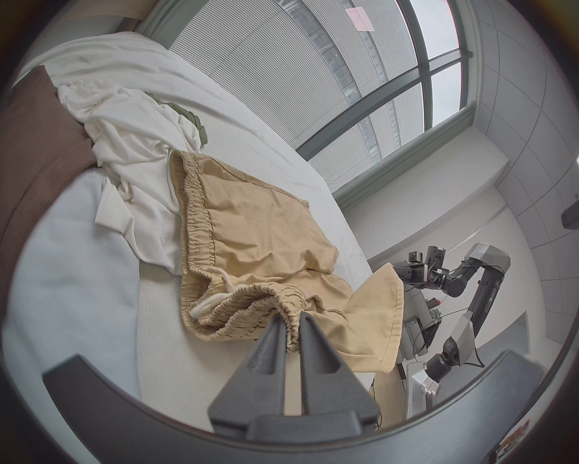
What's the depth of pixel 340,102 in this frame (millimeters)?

1082

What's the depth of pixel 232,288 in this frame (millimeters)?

139

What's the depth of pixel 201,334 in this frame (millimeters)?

110

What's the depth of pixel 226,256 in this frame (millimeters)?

165

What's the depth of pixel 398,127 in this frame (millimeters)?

1271

